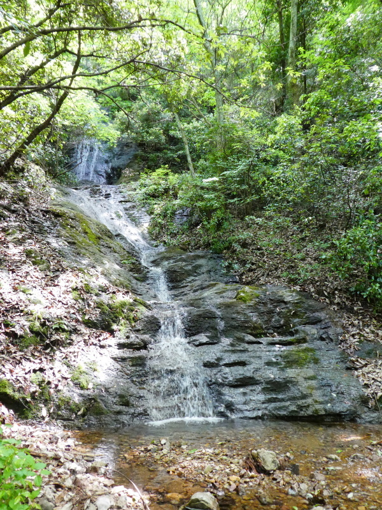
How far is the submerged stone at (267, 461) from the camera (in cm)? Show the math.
Edges: (253, 460), (278, 460)
True span ≈ 27.0 cm
Span in the image = 278 - 253 = 25 px
Focal length ≈ 280 px
Distance = focal length · true span / span in the image = 280 · 27.0 / 25 = 302.4 cm
